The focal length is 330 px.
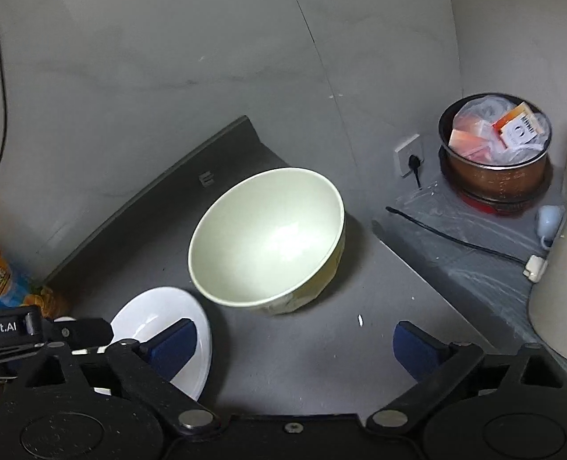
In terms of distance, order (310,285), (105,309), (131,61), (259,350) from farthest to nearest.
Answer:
1. (105,309)
2. (131,61)
3. (259,350)
4. (310,285)

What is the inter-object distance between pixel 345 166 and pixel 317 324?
436mm

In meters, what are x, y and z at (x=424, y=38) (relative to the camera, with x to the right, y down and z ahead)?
(0.286, -0.403, 0.552)

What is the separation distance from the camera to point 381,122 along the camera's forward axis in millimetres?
628

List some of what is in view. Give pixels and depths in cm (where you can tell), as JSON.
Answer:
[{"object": "black cable", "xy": [464, 243]}, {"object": "bowl", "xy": [267, 235], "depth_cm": 34.4}]

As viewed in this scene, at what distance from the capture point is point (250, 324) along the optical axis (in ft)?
1.007

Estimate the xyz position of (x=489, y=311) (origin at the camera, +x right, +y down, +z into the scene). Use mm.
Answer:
(323, 126, 431)

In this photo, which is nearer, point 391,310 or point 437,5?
point 391,310

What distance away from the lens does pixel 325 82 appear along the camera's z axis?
20.47 inches

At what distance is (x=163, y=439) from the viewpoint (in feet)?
0.153

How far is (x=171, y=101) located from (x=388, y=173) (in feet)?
1.648

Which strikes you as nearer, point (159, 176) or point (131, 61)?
point (131, 61)

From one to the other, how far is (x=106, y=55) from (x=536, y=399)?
0.487 metres

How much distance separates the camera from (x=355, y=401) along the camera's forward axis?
22.5 centimetres

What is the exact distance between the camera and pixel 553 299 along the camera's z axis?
0.301m

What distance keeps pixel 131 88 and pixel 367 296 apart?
39.1cm

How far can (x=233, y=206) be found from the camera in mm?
332

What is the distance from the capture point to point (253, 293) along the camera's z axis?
0.317m
